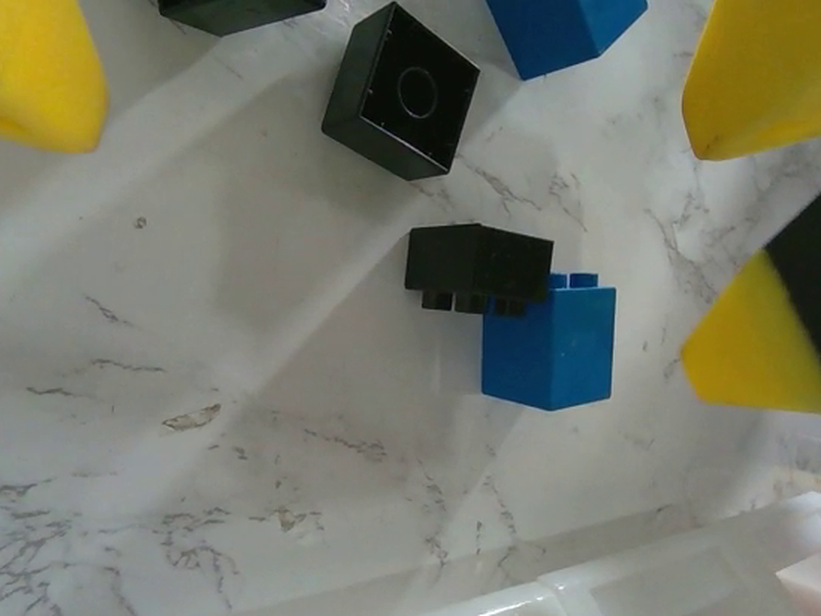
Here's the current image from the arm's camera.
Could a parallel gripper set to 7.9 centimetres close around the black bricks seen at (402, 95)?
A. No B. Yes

B

